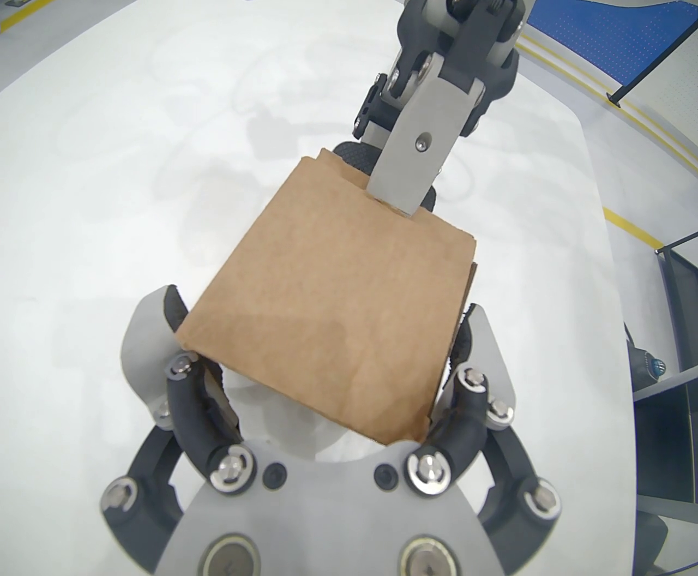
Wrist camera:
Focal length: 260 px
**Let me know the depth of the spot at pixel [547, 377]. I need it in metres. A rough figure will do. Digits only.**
0.20

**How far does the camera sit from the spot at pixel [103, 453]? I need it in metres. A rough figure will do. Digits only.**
0.11

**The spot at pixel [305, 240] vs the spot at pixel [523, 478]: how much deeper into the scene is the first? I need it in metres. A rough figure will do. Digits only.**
0.04

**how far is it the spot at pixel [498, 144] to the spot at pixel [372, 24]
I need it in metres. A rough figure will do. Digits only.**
0.23

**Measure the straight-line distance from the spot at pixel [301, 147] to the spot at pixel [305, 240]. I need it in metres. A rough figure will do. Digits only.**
0.15

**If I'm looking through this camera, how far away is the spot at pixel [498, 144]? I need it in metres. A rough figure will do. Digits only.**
0.30

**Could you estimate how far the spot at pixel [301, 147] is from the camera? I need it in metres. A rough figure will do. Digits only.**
0.21

